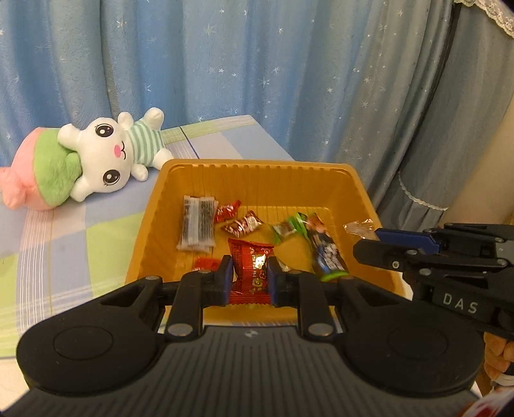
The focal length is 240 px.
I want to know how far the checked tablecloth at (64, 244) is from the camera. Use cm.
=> 27.8
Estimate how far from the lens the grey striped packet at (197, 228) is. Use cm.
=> 29.4
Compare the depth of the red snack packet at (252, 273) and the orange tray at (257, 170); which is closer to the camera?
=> red snack packet
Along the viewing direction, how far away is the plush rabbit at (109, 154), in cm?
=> 31.4
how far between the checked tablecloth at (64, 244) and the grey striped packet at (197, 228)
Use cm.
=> 21.6
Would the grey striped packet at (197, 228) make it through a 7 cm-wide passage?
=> yes
